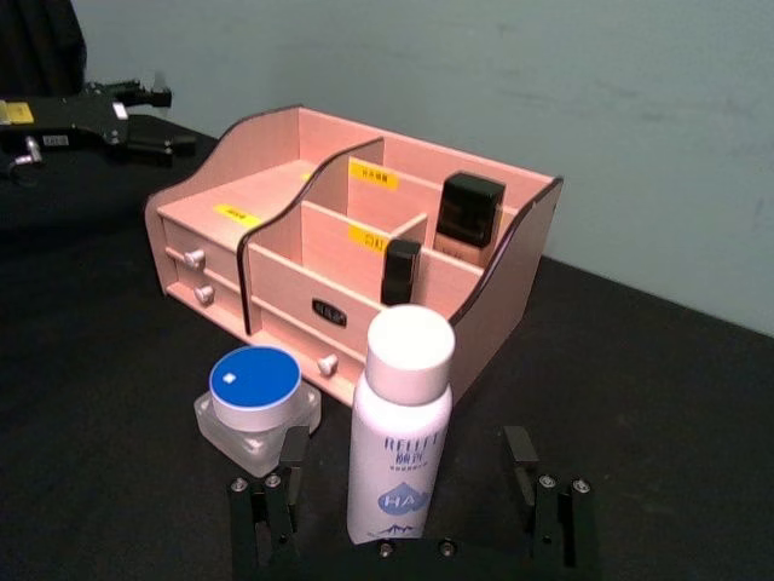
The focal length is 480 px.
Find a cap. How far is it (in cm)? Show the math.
Pixel: (409, 338)
Edge pixels: (406, 405), (413, 306)
Size in pixels = √((413 - 406)² + (405 - 306)²) = 99 px
Physical size ≈ 4.1 cm
Depth = focal length × physical size / size in pixels = 480 × 4.1 / 99 = 19.9 cm
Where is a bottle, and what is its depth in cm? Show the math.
Pixel: (402, 408)
Edge pixels: (352, 421), (445, 429)
Size in pixels = √((445 - 352)² + (429 - 421)²) = 93 px
Physical size ≈ 4.0 cm
Depth = focal length × physical size / size in pixels = 480 × 4.0 / 93 = 20.6 cm
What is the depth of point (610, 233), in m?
0.507
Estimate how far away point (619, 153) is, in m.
0.468
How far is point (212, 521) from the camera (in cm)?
26.6
